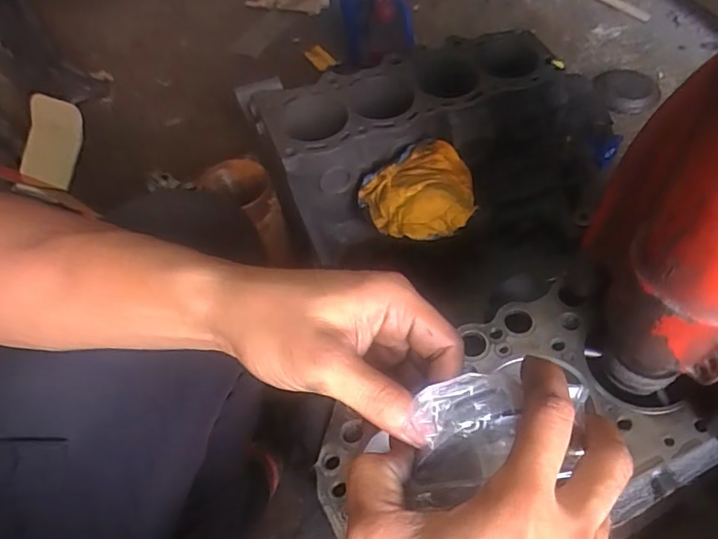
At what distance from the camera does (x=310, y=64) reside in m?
1.249

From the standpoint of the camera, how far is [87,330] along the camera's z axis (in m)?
0.312

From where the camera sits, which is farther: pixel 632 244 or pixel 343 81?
pixel 343 81

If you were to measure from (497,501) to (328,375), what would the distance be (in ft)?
0.287

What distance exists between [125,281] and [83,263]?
30 mm

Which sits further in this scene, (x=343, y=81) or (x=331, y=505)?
(x=343, y=81)

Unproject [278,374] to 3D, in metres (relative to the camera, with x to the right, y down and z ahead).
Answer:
(-0.035, 0.048, 0.237)

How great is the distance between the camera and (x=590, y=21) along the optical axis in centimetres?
116.8

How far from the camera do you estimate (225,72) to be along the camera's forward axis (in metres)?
1.288

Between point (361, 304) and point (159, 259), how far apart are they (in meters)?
0.108

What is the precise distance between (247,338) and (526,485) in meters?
0.136

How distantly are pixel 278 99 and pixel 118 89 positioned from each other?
0.661 m

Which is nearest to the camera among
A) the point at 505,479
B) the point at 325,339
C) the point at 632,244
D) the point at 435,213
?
the point at 505,479

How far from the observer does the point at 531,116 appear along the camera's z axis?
2.391 ft

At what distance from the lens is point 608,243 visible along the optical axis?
0.366 metres

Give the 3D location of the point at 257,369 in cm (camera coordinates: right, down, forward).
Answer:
(-4.5, 4.6, 24.2)

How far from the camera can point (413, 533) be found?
19.3 centimetres

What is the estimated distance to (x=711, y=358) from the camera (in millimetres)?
294

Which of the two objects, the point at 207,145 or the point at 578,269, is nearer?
the point at 578,269

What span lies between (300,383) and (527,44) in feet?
2.269

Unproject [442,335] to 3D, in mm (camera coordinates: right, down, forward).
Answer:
(41, 33, 247)

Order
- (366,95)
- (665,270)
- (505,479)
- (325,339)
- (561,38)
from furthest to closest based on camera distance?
(561,38) → (366,95) → (665,270) → (325,339) → (505,479)

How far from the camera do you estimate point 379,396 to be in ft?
0.735
